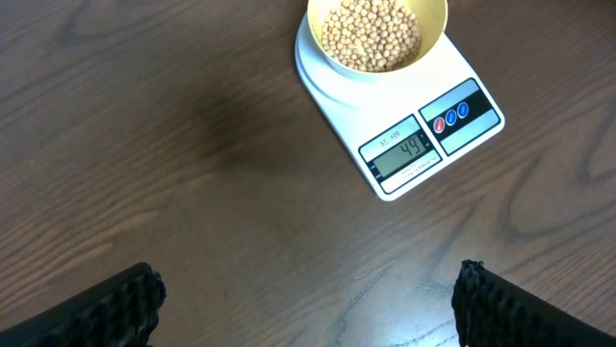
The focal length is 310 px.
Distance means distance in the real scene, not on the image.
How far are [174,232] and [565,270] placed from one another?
39.2cm

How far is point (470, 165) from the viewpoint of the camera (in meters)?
0.323

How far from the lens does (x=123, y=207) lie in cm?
33.2

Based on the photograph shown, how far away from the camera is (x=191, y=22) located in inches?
14.48

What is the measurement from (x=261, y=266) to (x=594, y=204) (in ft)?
1.117

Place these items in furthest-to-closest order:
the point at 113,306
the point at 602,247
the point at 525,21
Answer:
the point at 525,21 → the point at 602,247 → the point at 113,306

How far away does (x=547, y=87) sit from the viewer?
1.096 ft

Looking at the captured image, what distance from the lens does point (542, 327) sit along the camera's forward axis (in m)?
0.065

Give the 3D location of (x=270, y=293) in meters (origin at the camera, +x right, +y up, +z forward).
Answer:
(-0.039, -0.118, 0.310)

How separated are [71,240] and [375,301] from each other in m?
0.323

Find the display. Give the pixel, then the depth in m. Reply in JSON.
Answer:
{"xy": [405, 149], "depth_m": 0.311}

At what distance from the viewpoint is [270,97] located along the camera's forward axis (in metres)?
0.346

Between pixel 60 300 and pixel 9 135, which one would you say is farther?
pixel 9 135

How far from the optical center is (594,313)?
11.57 inches

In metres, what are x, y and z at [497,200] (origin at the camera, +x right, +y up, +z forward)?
(0.190, -0.026, 0.316)

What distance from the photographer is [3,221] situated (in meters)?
0.336

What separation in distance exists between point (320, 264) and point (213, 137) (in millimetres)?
177

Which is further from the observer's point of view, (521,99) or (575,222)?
(521,99)
